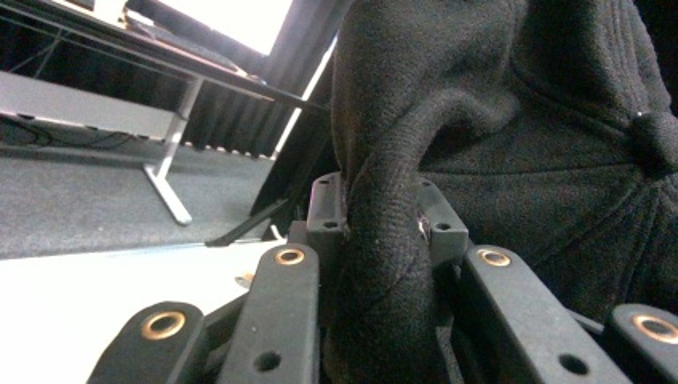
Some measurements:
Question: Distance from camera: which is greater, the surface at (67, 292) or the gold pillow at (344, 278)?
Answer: can't see any gold pillow

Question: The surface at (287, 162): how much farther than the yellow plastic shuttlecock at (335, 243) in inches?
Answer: can't see any yellow plastic shuttlecock

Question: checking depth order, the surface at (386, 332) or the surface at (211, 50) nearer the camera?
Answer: surface at (386, 332)

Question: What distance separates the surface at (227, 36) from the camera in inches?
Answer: 64.3

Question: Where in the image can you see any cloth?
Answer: (384, 264)

